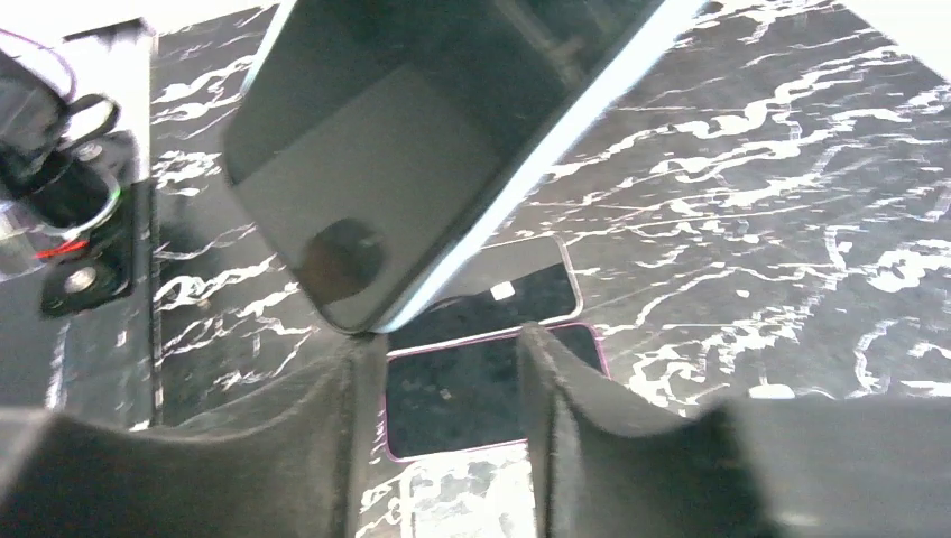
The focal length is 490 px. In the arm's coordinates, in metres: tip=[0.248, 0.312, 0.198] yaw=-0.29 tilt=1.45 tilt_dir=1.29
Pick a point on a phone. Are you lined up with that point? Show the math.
Phone: at (417, 105)
Spot straight below the gripper: (450, 331)
Error right in the image ≈ 0.002 m
Error up in the image ≈ 0.020 m
Image right, in the arm's axes = (cos(yaw), sin(yaw)) = (cos(-0.29), sin(-0.29)) = (0.958, -0.286)
Image up, in the arm's axes = (-sin(yaw), cos(yaw)) = (0.286, 0.958)
Move = error right · image right + error up · image up = 0.002 · (0.958, -0.286) + 0.020 · (0.286, 0.958) = (0.008, 0.019) m
New position = tip + move = (0.248, 0.312) + (0.008, 0.019) = (0.256, 0.331) m
Length of the move = √(0.008² + 0.019²) = 0.021 m
Lined up (within 0.02 m)? 0.021 ≥ 0.02, so no
